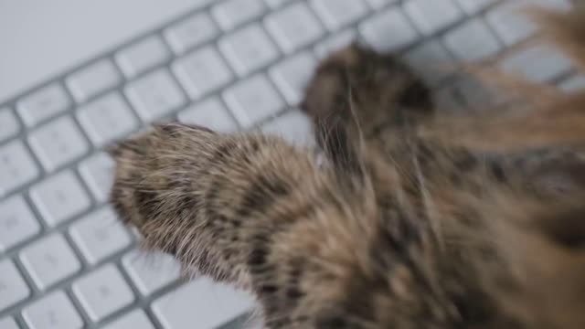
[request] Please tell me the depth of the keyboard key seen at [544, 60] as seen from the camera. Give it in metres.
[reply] roughly 0.421 metres
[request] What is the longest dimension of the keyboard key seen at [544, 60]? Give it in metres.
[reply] roughly 0.024 metres
